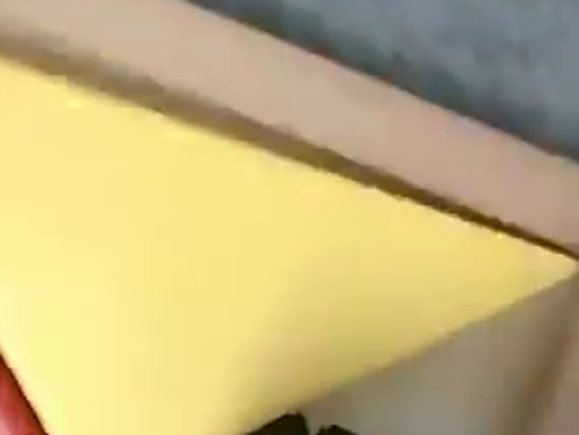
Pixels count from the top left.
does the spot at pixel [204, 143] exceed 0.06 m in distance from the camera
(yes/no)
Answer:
yes
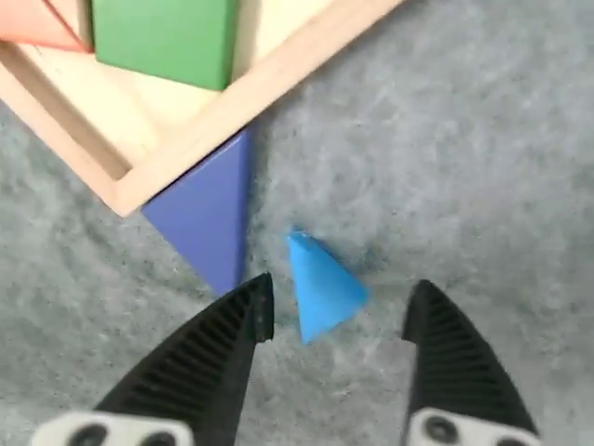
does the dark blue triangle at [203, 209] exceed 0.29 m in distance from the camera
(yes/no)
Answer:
no
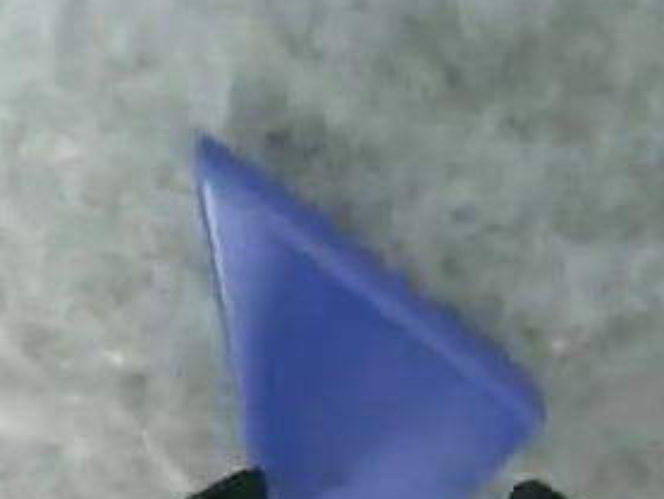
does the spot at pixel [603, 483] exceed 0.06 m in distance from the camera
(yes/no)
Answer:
yes
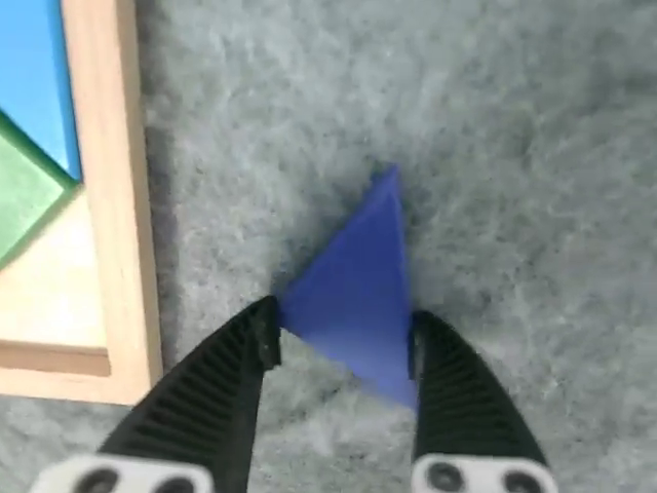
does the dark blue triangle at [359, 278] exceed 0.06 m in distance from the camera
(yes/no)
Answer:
yes
